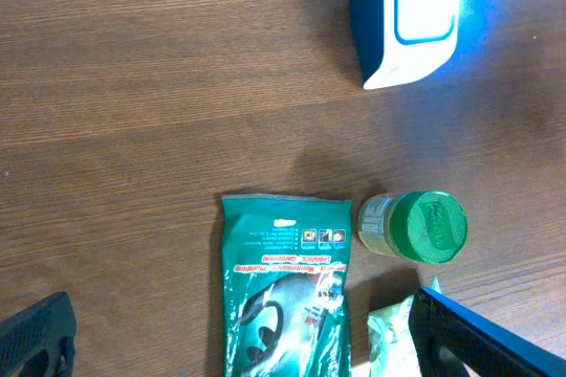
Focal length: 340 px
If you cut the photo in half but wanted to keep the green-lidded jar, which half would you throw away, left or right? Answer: left
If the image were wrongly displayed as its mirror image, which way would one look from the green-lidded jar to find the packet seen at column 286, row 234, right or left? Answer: right
